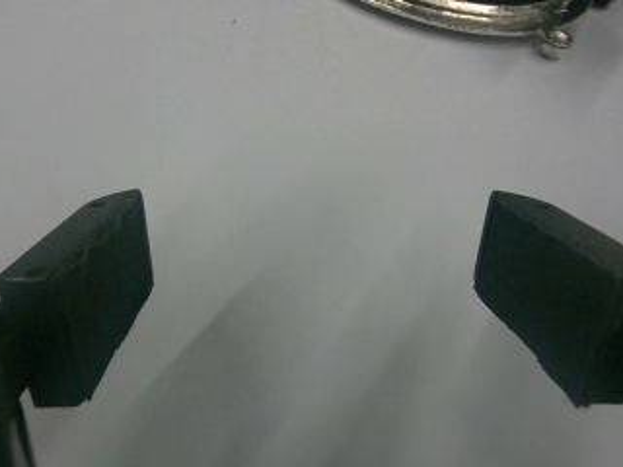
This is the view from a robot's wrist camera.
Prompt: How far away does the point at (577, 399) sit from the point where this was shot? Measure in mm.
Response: 75 mm.

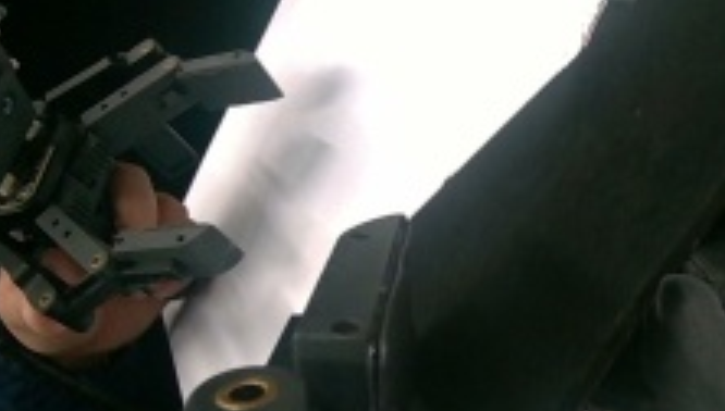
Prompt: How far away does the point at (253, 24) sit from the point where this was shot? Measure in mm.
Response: 746 mm.

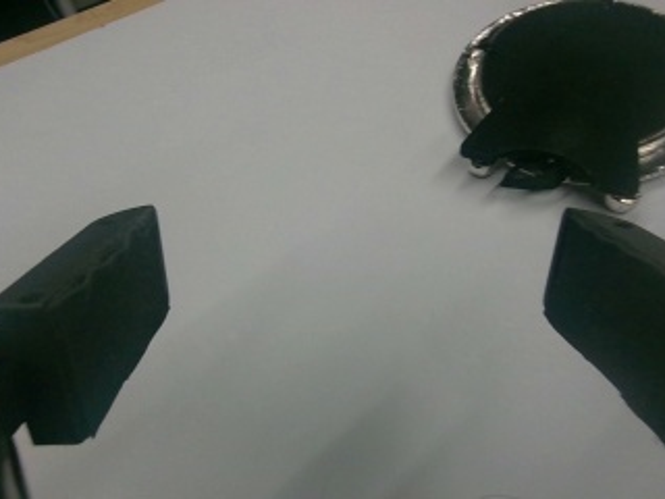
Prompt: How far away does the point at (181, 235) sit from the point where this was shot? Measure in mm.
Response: 196 mm.

